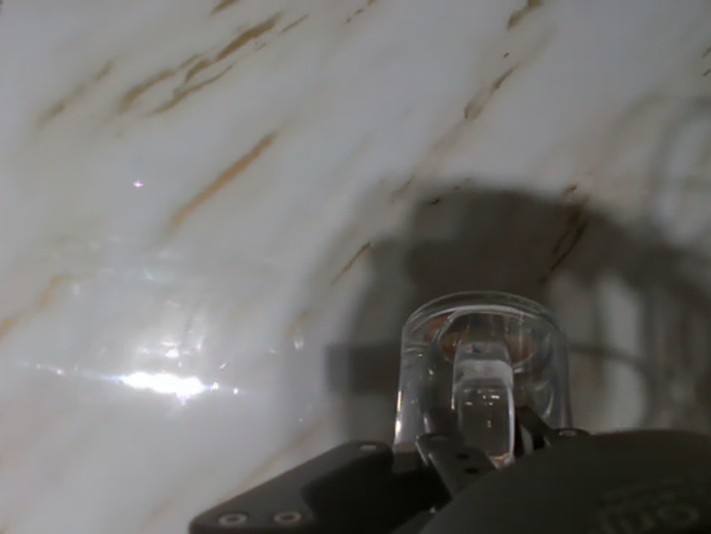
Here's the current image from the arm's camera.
Estimate the real-world distance between the spot at (x=305, y=146) and the spot at (x=482, y=126). Measure in centimeters.
Straight line: 12.0 centimeters.
Say the depth of the spot at (x=335, y=347). Measure in centimeters.
42.7 centimeters.
Guess how far the spot at (x=682, y=63) is from the lens. Measure in centimeters.
Maybe 47.5 centimeters.
How distant is the spot at (x=396, y=252) from the spot at (x=335, y=347)? Measure in centimeters.
Roughly 7.3 centimeters in a straight line.
What's the camera's distance to the spot at (x=396, y=252)? Measure in centimeters.
Looks like 43.7 centimeters.
